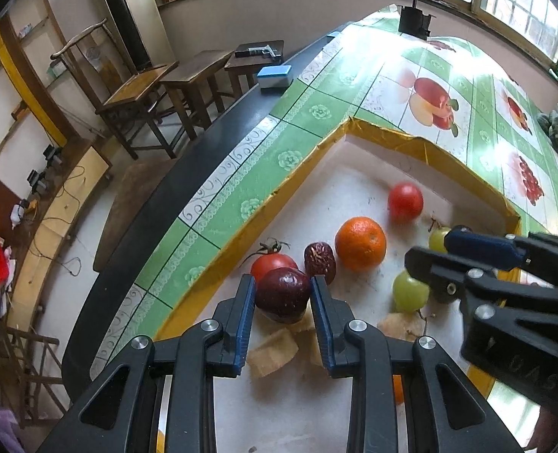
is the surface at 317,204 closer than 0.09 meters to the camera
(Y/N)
N

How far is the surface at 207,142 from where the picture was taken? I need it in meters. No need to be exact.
Roughly 0.24 meters.

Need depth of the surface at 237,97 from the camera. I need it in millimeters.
Maybe 1132 millimeters.

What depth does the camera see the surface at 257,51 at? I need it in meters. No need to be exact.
0.89 meters or so.

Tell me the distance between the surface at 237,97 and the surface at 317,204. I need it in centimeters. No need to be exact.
The distance is about 120 centimeters.

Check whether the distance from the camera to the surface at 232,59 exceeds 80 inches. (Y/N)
N

